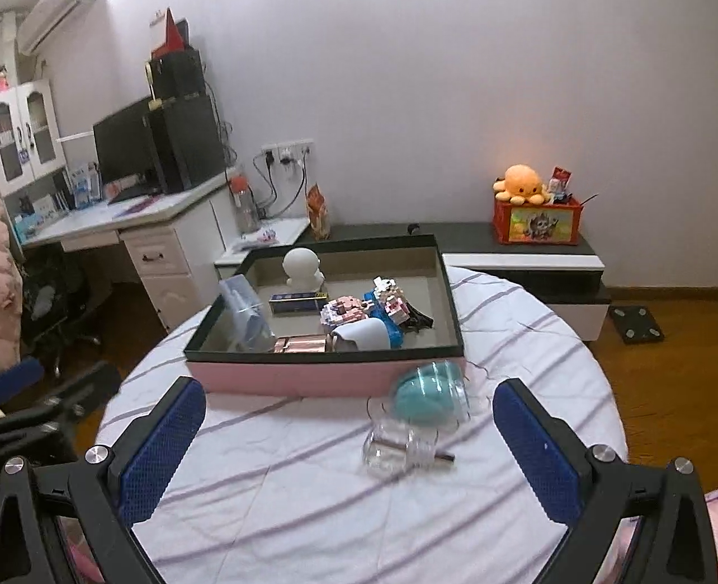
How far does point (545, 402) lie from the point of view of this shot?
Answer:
I'd say 10.9 inches.
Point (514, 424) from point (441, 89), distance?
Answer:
They're about 52.5 inches apart.
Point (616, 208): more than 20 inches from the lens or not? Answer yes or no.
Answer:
Yes.
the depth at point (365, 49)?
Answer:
Approximately 42.6 inches.
